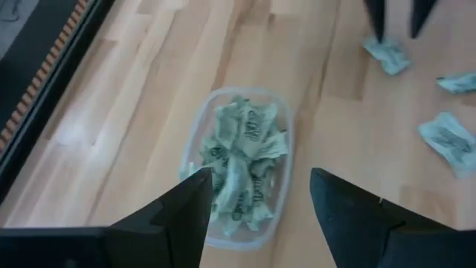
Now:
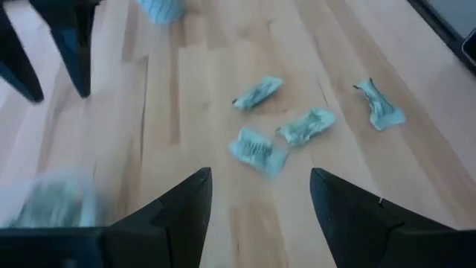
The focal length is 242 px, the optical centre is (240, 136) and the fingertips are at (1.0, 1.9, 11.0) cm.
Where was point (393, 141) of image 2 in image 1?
out of view
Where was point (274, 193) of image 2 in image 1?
[458, 192]
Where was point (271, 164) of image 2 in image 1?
[466, 162]
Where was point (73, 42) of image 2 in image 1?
out of view
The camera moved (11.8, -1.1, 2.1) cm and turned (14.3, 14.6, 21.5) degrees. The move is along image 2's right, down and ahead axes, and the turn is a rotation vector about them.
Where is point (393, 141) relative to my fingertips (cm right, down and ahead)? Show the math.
In image 1: out of view, so can't triangulate
Depth by eye: about 22.6 cm
Right of the camera: about 14.5 cm
Down from the camera: about 0.5 cm
From the fingertips = (right, down, depth) - fingertips = (14.5, 0.5, 22.6) - (1.0, 1.9, 11.0) = (13.5, -1.4, 11.6) cm
Would closing now pinch that exact spot? no
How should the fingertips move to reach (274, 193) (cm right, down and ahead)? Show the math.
In image 1: (458, 192)
Lens distortion: small
Corrected for the turn = (458, 192) rotated by (-14.3, -14.6, -21.5) degrees = (387, 178)
Parallax in x = 387 - 274 = 113 px
Pixels from centre = 387 - 240 = 147 px
Depth = (focal length * move right - pixels from centre * move ahead) / parallax = (242 * 11.8 - 147 * 2.1) / 113 = (2855.6 - 308.7) / 113 = 2546.9 / 113 = 22.5 cm
Right of the camera = (x - centre x) * depth / focal length = (274 - 240) * 22.5 / 242 = 3.2 cm
Down from the camera = (y - centre y) * depth / focal length = (193 - 136) * 22.5 / 242 = 5.3 cm
From the fingertips = (right, down, depth) - fingertips = (3.2, 5.3, 22.5) - (1.0, 1.9, 11.0) = (2.2, 3.4, 11.5) cm
Would closing now pinch that exact spot? no
